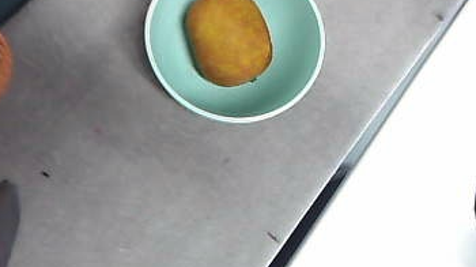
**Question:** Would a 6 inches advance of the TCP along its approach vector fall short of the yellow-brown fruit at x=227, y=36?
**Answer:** yes

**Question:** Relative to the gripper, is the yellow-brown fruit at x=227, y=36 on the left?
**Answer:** yes

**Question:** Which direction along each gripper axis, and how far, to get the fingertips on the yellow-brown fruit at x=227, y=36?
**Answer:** 0.6 inches left, 2.9 inches down, 11.7 inches forward

